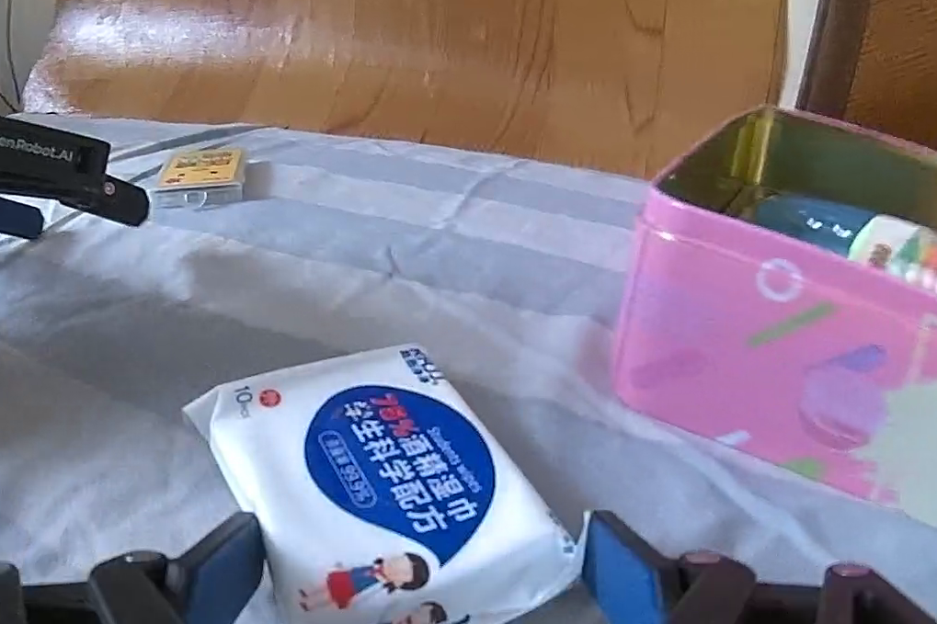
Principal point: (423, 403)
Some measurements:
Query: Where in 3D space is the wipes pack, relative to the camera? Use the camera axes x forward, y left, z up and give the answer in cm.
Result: (13.1, 0.2, -3.3)
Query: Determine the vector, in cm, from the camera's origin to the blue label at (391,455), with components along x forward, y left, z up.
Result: (14.6, 0.6, -2.0)
